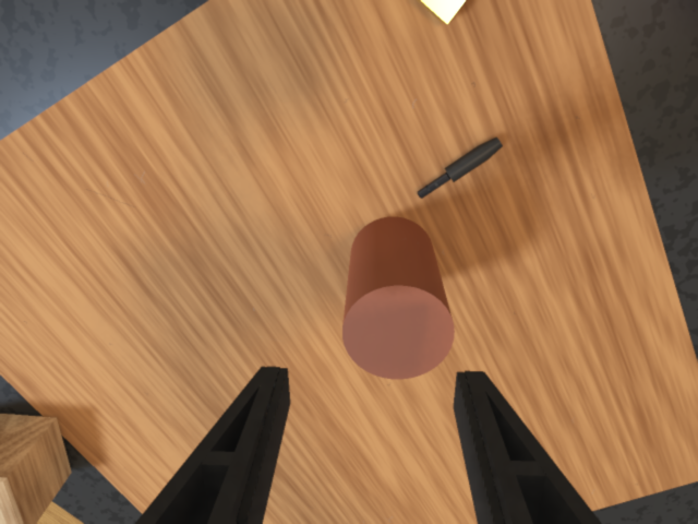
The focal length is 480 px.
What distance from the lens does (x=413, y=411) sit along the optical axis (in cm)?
24.4

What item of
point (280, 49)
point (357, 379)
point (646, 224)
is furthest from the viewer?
point (357, 379)

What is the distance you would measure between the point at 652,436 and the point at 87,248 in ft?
0.94

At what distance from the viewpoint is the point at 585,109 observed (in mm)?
178

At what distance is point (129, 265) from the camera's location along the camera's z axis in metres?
0.22

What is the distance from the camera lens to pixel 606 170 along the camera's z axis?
187 mm

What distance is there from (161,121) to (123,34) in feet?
0.10

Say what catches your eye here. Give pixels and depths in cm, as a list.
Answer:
- cylinder [396, 301]: 14.8 cm
- plug [464, 165]: 18.2 cm
- block [29, 466]: 23.7 cm

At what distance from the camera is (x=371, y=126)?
0.604ft

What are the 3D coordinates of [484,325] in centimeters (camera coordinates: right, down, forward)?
(6.2, 2.9, 22.0)

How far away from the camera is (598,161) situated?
0.19 meters

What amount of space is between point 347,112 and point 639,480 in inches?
9.60

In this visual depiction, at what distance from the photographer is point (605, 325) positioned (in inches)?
8.54

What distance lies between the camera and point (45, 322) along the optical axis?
23.1 centimetres

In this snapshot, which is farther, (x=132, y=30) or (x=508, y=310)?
(x=508, y=310)

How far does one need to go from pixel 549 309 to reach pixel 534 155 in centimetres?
7.1

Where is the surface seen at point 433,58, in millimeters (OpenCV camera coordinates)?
(30, -73, 173)

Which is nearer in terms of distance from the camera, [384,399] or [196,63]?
[196,63]
